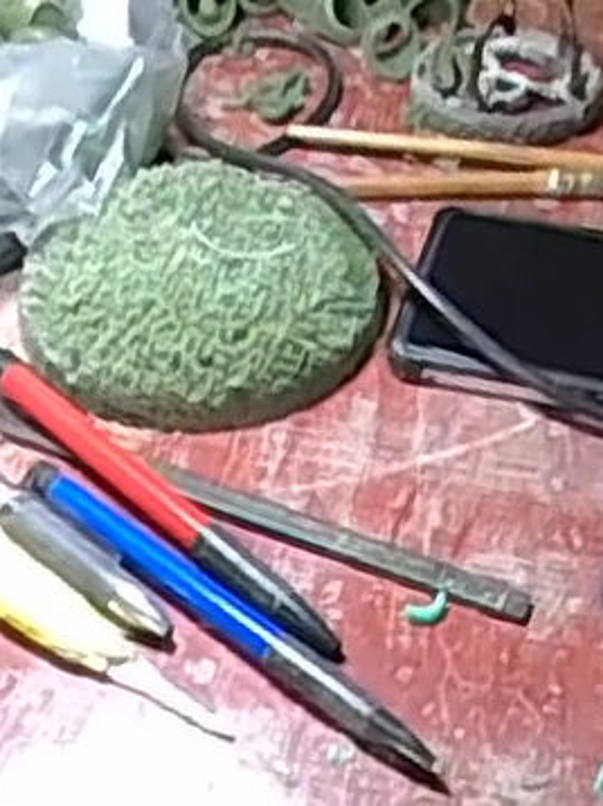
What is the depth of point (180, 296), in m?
0.439
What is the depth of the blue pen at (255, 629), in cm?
36.6
